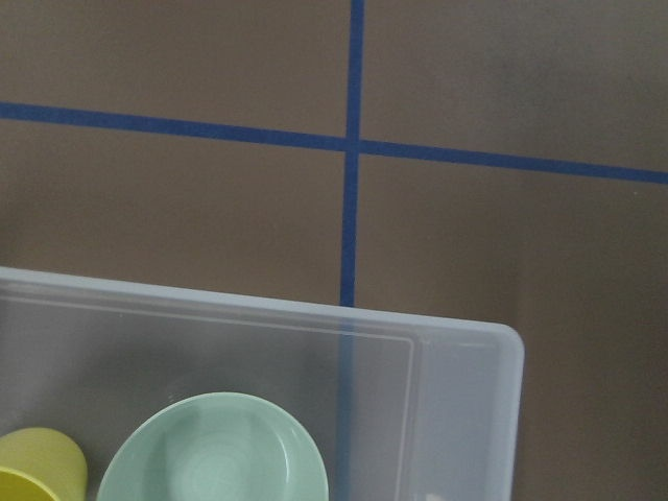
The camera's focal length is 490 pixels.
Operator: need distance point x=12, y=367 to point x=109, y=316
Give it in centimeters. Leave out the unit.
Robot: 5.9
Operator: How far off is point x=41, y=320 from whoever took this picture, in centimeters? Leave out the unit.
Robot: 28.5
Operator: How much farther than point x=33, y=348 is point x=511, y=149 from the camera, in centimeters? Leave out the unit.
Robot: 8.9
